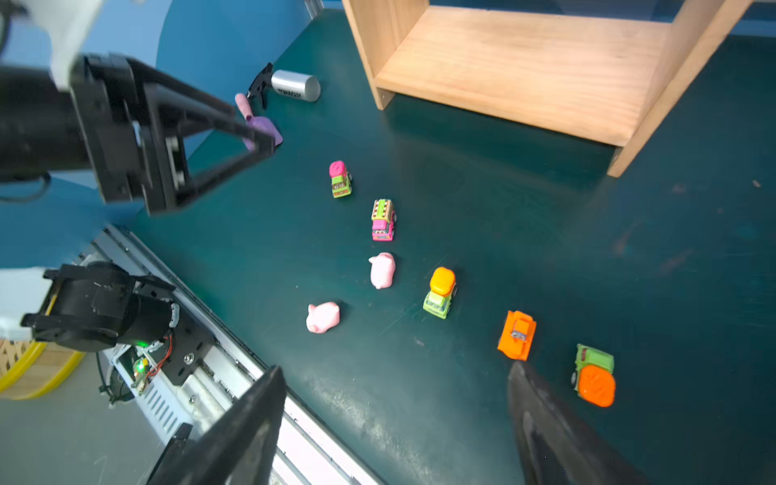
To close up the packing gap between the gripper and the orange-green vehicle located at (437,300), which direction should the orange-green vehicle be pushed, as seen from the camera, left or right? Left
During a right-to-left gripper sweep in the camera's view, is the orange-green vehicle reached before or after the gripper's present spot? Before
